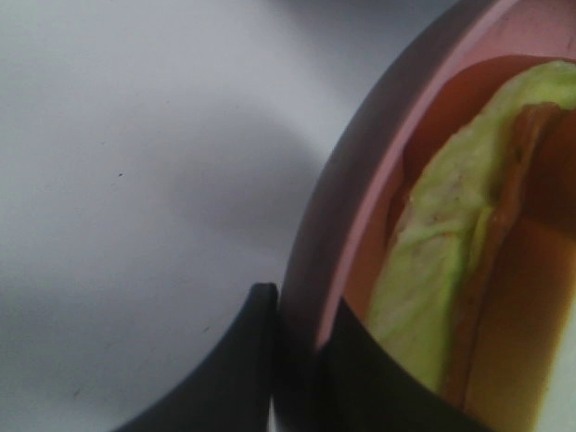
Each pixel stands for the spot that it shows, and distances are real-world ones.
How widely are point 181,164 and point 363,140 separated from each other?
0.197 metres

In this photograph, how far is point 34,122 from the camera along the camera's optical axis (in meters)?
0.217

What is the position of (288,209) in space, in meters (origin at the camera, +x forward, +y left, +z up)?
(0.338, -0.001, 0.005)

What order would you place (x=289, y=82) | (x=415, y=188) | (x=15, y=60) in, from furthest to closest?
(x=289, y=82), (x=15, y=60), (x=415, y=188)

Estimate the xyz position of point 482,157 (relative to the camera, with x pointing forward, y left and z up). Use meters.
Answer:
(0.114, -0.048, 0.015)

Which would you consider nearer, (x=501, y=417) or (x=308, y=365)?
(x=308, y=365)

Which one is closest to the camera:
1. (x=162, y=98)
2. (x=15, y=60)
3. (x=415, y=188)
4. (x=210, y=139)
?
(x=415, y=188)

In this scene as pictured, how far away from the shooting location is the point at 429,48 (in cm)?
9.2

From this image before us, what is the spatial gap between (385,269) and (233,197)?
19.7 cm

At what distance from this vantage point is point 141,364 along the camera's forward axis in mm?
287

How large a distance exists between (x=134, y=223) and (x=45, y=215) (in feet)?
0.148

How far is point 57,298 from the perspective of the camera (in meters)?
0.244

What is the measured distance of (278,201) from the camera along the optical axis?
0.329 m

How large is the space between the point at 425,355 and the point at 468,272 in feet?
0.080

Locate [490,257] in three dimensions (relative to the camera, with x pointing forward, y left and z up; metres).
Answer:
(0.116, -0.050, -0.010)

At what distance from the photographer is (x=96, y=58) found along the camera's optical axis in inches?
8.96

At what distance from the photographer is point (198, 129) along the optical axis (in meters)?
0.274

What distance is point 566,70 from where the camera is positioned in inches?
4.60

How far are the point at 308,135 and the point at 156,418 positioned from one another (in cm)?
28.5

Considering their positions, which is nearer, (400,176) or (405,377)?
(405,377)

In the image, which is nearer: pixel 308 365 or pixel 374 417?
pixel 374 417

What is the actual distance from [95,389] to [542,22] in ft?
0.905

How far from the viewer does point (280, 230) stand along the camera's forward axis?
0.337 meters
